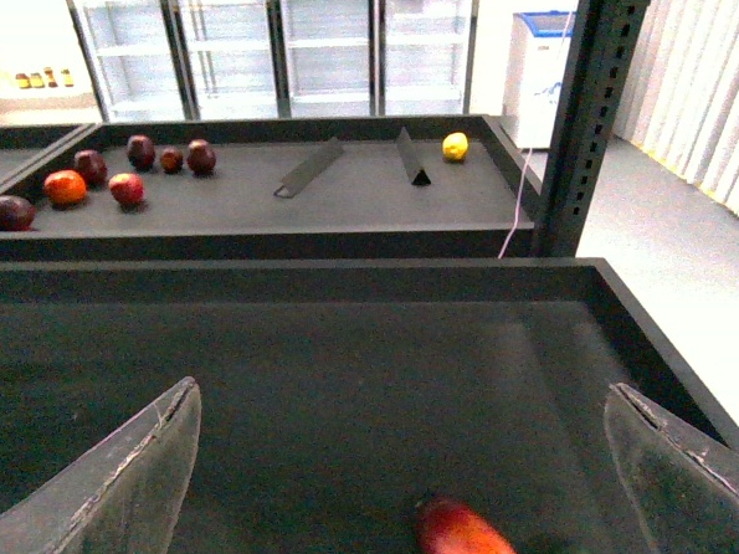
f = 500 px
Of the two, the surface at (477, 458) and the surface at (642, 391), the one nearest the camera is the surface at (477, 458).
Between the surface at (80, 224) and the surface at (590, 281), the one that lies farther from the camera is the surface at (80, 224).
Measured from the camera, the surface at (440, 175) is 50 inches away.
